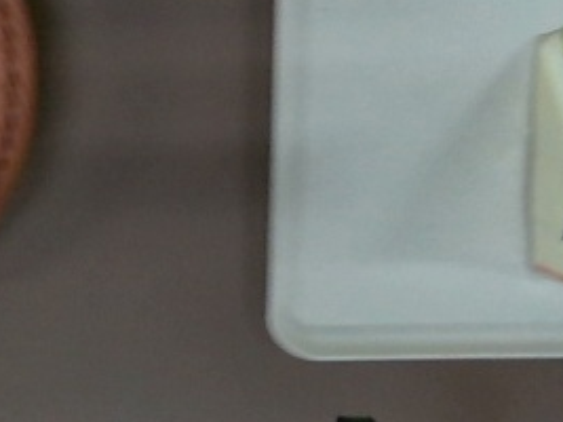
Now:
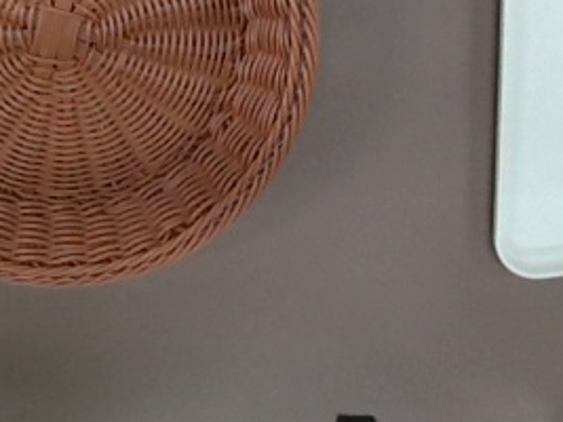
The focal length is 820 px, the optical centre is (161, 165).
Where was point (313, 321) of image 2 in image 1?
[73, 377]
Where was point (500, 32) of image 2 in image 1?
[278, 87]
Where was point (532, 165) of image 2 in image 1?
[316, 237]
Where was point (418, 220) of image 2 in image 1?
[188, 282]
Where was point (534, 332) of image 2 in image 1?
[319, 415]
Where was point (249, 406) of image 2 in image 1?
out of view
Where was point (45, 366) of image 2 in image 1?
out of view
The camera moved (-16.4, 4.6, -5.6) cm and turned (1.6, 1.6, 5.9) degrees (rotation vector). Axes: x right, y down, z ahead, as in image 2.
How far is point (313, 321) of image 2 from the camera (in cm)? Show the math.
In image 1: (73, 377)
Lens distortion: small
Without the rotation = (73, 377) rotated by (-1.6, -1.6, -5.9) degrees = (73, 411)
Shift in x = 73 − 313 = -240 px
Pixels from centre = 73 − 161 = -88 px
Depth = (focal length × move right − pixels from centre × move ahead) ÷ shift = (820 × (-16.4) − (-88) × (-5.6)) ÷ (-240) = (-13448 − 492.8) ÷ (-240) = -13940.8 ÷ (-240) = 58.1 cm
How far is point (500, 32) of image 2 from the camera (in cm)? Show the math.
In image 1: (278, 87)
Lens distortion: small
Without the rotation = (278, 87) rotated by (-1.6, -1.6, -5.9) degrees = (247, 100)
Shift in x = 247 − 500 = -253 px
Pixels from centre = 247 − 161 = 86 px
Depth = (focal length × move right − pixels from centre × move ahead) ÷ shift = (820 × (-16.4) − 86 × (-5.6)) ÷ (-253) = (-13448 − (-481.6)) ÷ (-253) = -12966.4 ÷ (-253) = 51.3 cm
